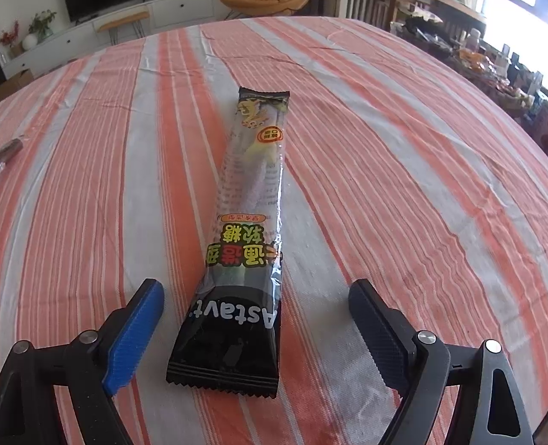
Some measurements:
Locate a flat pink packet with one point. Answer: Not visible.
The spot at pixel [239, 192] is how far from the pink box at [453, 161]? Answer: Not in this picture.
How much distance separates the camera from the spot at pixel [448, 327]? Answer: Roughly 10.9 centimeters.
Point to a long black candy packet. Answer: [251, 202]
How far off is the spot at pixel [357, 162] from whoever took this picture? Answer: Roughly 17.2 centimeters.
